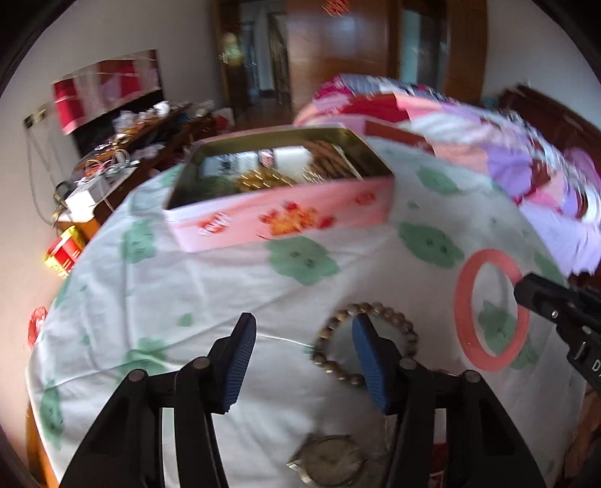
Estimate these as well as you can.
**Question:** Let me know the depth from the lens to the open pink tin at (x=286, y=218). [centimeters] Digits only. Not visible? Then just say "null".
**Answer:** 18.1

